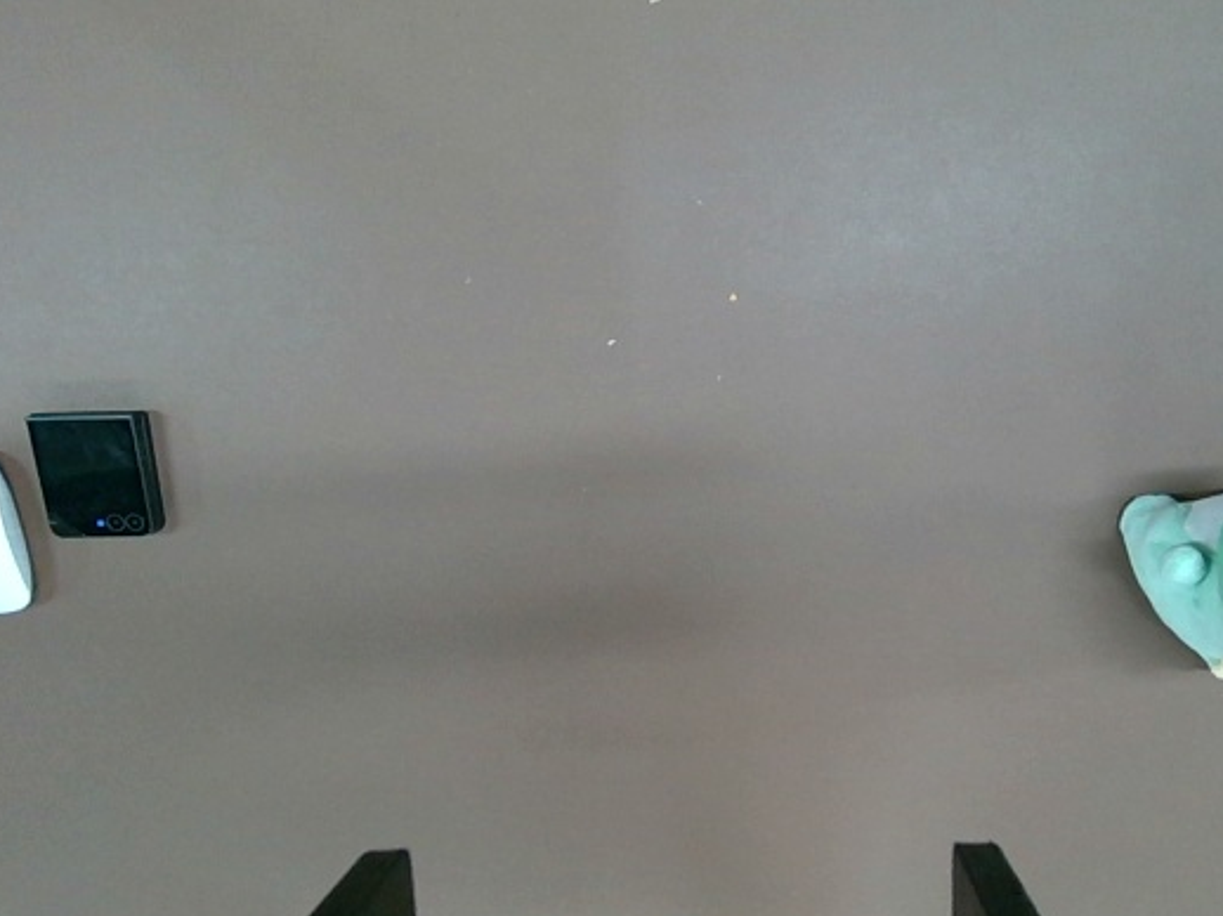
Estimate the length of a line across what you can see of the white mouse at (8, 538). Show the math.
True size ≈ 8.9 cm
Endpoints: (8, 485), (8, 612)
Apparent size = 612 - 485 = 127 px
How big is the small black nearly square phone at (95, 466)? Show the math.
True size ≈ 8.2 cm
Endpoints: (87, 415), (106, 536)
Apparent size = √((106 - 87)² + (536 - 415)²) = 122 px
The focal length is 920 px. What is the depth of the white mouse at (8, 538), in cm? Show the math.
Distance from the camera = focal length × true size / apparent size = 920 × 8.9 / 127 = 64.5 cm
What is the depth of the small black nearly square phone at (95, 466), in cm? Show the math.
Distance from the camera = focal length × true size / apparent size = 920 × 8.2 / 122 = 61.8 cm
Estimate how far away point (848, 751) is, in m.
0.653
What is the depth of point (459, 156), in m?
0.562
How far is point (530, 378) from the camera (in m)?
0.595
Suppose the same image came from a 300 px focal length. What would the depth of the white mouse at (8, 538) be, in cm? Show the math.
Distance from the camera = focal length × true size / apparent size = 300 × 8.9 / 127 = 21.0 cm
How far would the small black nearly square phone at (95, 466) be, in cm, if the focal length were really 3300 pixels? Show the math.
Distance from the camera = focal length × true size / apparent size = 3300 × 8.2 / 122 = 221.8 cm
